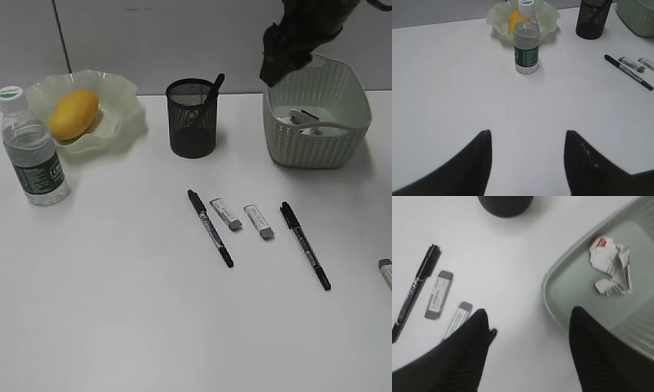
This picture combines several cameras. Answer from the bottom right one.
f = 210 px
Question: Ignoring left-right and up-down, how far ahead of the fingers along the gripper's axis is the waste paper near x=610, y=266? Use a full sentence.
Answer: The forward offset of the waste paper near x=610, y=266 from the gripper's fingertips along the tool axis is 7.1 in.

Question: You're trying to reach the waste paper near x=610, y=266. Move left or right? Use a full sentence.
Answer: The waste paper near x=610, y=266 is positioned to the gripper's right.

